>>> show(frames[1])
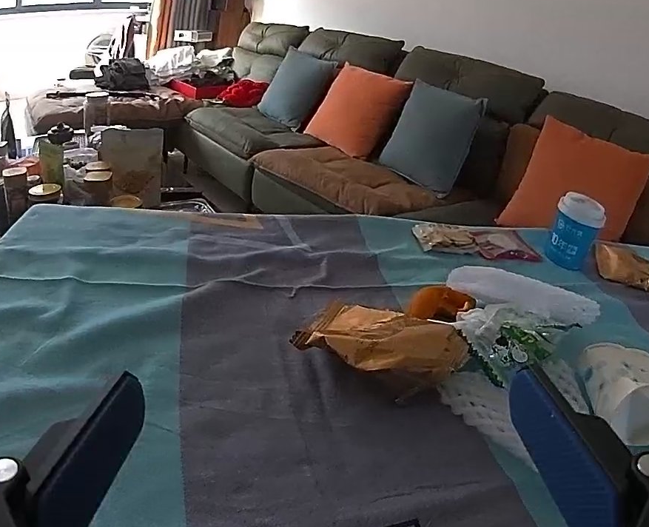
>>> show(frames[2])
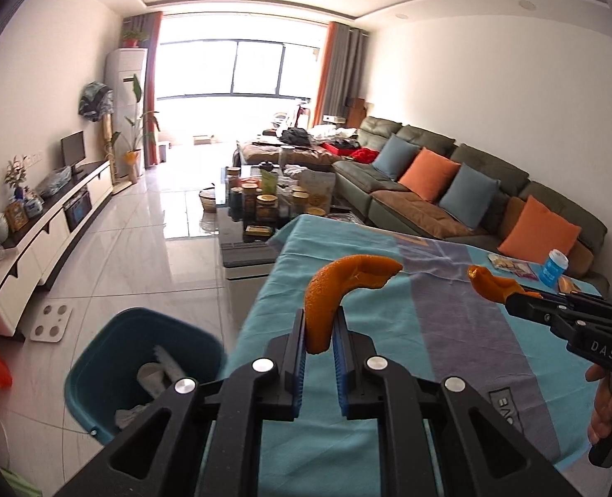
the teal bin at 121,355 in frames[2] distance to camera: 0.27 m
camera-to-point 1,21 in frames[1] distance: 3.21 m
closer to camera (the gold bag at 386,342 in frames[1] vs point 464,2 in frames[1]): The gold bag at 386,342 in frames[1]
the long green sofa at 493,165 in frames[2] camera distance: 1.41 m
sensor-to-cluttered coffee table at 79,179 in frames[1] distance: 0.96 m
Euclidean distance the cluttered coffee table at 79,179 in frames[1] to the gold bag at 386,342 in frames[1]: 0.96 m
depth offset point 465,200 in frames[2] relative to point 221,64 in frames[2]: -2.19 m
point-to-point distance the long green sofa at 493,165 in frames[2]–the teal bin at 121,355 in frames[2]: 2.12 m
